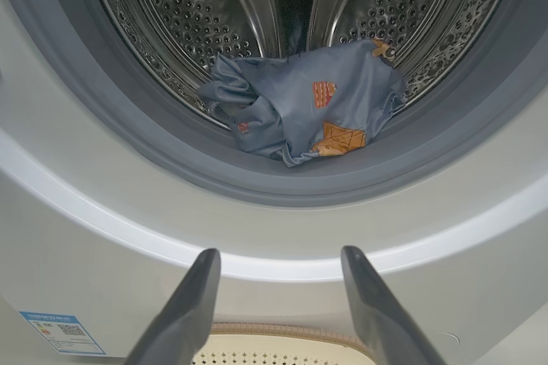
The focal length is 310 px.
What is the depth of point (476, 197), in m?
0.243
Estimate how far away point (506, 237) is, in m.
0.246
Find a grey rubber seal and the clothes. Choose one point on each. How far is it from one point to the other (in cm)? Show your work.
Grey rubber seal: at (154, 137), depth ≈ 21.9 cm
Clothes: at (306, 106), depth ≈ 23.8 cm
Offset in the image plane ≈ 11.3 cm
Depth offset = 23.8 - 21.9 = 1.9 cm
Straight-line distance = √(offset in the image plane² + depth offset²) = √(11.3² + 1.9²) = 11.5 cm
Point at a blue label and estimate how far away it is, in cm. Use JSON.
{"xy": [62, 333], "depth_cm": 38.7}
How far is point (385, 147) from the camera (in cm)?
23.8
